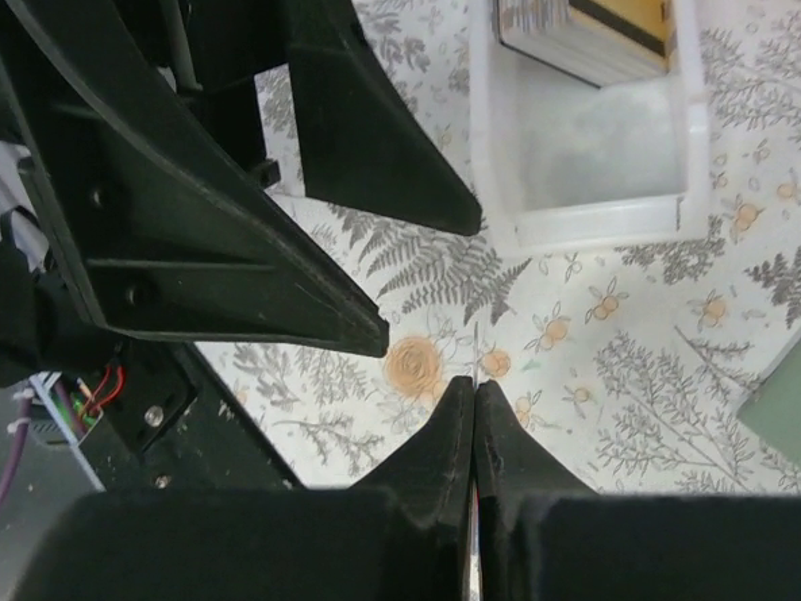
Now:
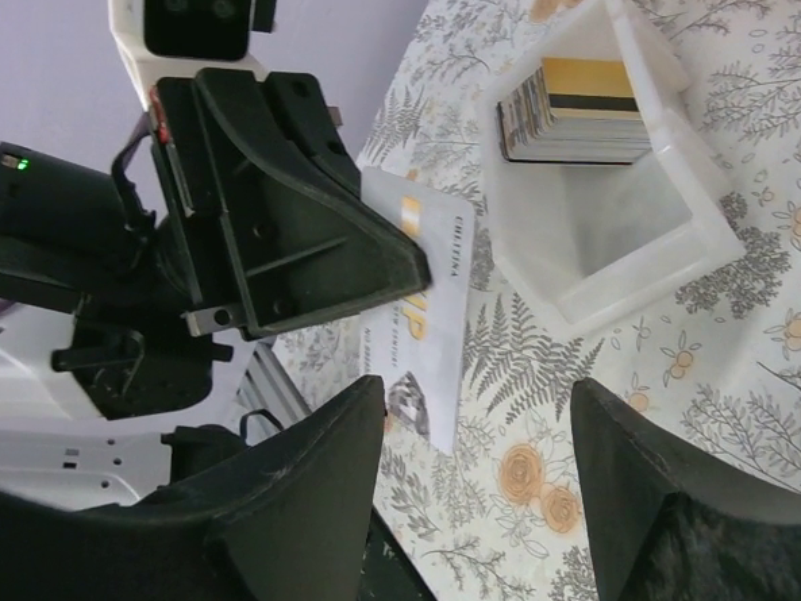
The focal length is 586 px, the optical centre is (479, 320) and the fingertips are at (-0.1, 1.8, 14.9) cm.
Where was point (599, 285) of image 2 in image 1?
[563, 220]
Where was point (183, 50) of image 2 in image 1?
out of view
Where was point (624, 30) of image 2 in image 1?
out of view
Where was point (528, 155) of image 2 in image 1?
[519, 44]
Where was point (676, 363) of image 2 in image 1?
[601, 305]
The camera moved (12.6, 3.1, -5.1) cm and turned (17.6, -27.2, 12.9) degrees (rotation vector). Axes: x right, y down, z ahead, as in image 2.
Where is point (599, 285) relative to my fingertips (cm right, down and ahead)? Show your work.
Match in image 1: (563, 220)
Lens distortion: small
Without the rotation = (563, 220) rotated by (-17.6, 27.2, -12.9) degrees = (881, 346)
Shift in x = 881 - 599 = 282 px
Pixels from centre = 881 - 479 = 402 px
Depth = (focal length × move right - pixels from centre × move ahead) / shift = (586 × 12.6 - 402 × (-5.1)) / 282 = (7383.6 - (-2050.2)) / 282 = 9433.8 / 282 = 33.5 cm
Right of the camera = (x - centre x) × depth / focal length = (599 - 479) × 33.5 / 586 = 6.9 cm
Down from the camera = (y - centre y) × depth / focal length = (285 - 320) × 33.5 / 586 = -2.0 cm
Offset = (right, down, depth) - fingertips = (6.9, -2.0, 33.5) - (-0.1, 1.8, 14.9) = (7.0, -3.8, 18.6) cm
Between the fingers? no
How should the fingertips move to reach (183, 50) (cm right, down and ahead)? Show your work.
Match in image 1: out of view, so can't triangulate
Depth by eye ≈ 22.9 cm
Right of the camera ≈ -11.7 cm
Down from the camera ≈ -10.7 cm
Offset = (right, down, depth) - fingertips = (-11.7, -10.7, 22.9) - (-0.1, 1.8, 14.9) = (-11.6, -12.5, 8.0) cm
Between the fingers? no
